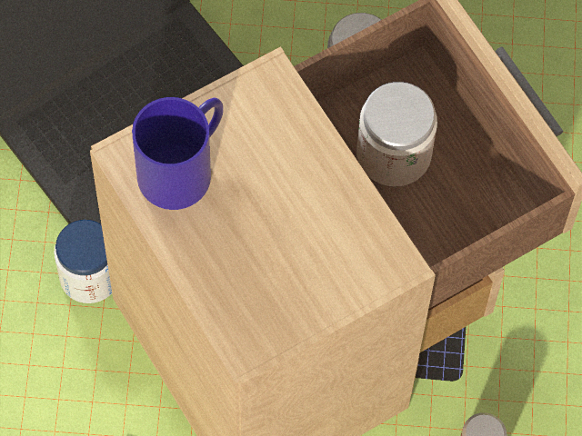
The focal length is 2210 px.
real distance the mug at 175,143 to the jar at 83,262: 0.4 meters
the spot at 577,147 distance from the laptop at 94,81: 0.6 meters
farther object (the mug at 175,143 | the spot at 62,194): the spot at 62,194
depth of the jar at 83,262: 2.7 meters
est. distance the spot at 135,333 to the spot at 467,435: 0.5 meters
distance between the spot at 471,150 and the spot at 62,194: 0.6 meters
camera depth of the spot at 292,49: 3.0 meters
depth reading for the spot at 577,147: 2.9 meters
